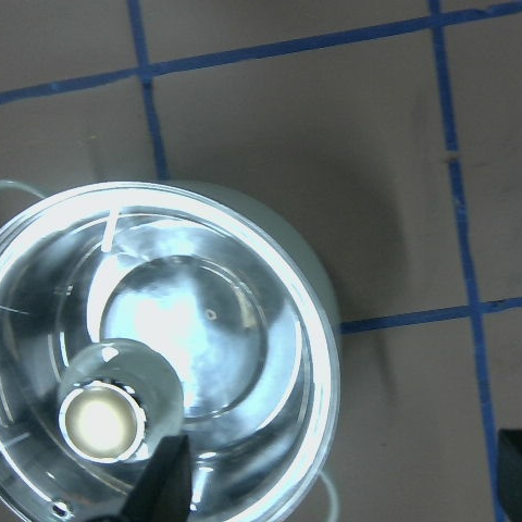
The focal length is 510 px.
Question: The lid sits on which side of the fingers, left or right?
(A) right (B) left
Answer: B

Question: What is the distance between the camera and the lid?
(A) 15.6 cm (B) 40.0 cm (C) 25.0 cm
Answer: B

